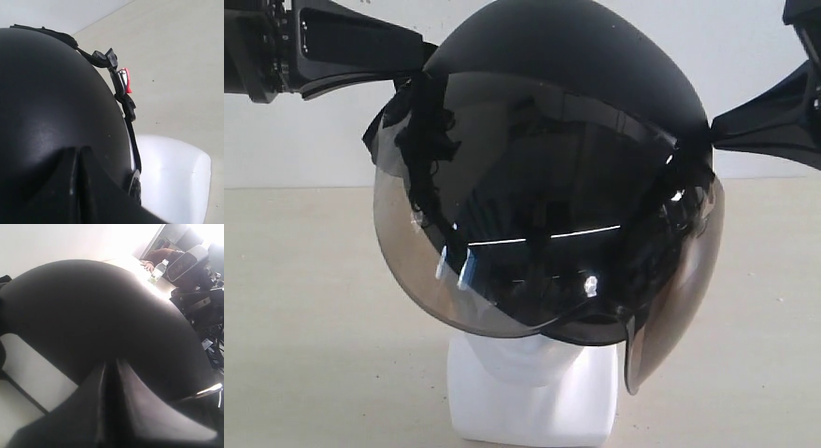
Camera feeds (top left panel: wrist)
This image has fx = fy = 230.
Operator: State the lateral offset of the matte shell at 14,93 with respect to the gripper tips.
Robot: left by 2.9 cm
